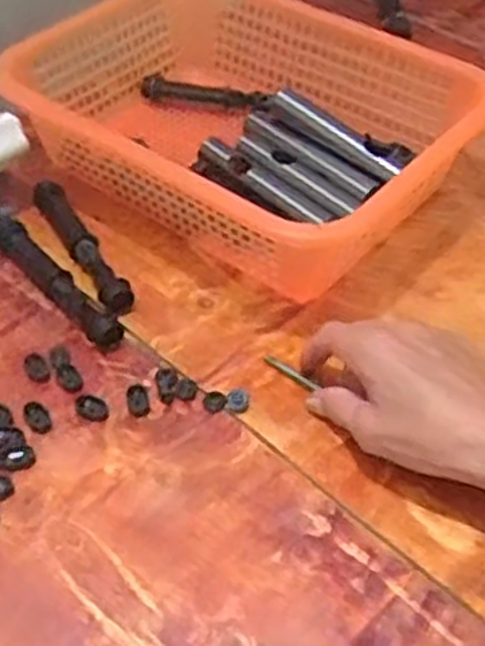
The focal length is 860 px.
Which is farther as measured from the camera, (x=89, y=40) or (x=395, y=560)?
(x=89, y=40)

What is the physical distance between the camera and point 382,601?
462 millimetres

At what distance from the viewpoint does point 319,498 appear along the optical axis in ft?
1.656

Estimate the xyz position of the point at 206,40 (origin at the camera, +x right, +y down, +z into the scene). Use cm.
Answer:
(-3.4, -26.1, 80.0)

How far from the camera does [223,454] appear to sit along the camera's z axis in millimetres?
522

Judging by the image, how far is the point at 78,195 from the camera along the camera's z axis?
68.9cm

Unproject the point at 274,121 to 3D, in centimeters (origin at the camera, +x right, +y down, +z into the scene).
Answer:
(2.6, -16.6, 71.4)

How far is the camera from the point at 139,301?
2.005ft

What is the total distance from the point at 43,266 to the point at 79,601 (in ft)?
0.828

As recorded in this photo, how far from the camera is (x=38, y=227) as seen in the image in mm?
669

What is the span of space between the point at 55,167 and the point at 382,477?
37.0 centimetres

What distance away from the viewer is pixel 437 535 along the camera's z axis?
1.603ft

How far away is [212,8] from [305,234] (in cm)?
34.0

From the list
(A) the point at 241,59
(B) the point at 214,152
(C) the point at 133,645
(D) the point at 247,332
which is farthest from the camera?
(A) the point at 241,59

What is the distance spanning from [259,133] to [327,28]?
10.4cm

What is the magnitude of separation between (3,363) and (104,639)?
20.7 centimetres

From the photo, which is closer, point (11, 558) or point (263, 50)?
point (11, 558)

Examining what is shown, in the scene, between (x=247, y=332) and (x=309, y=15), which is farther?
(x=309, y=15)

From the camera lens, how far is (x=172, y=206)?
2.110 ft

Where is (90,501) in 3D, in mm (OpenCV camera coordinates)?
(-88, 103, 499)

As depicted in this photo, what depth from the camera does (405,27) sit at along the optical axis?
0.892 metres

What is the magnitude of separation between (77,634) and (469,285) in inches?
14.26

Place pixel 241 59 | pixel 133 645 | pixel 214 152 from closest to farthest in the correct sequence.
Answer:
pixel 133 645
pixel 214 152
pixel 241 59
